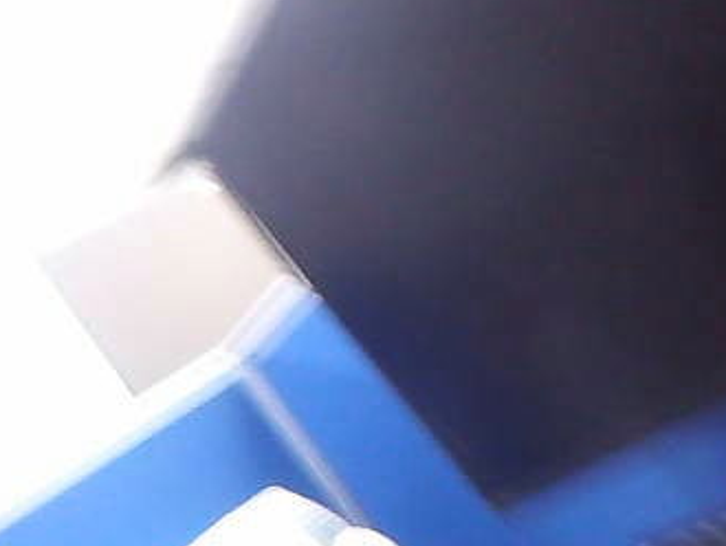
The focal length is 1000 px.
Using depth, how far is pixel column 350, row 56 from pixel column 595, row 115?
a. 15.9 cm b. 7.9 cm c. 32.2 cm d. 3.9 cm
a

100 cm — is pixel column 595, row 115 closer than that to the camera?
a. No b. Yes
b

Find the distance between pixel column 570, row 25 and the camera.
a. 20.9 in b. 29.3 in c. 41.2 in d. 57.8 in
a

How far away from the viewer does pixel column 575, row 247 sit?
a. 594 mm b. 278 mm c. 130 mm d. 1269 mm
a

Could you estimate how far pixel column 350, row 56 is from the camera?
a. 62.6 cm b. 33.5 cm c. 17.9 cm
a

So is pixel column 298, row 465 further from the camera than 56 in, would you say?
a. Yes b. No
b

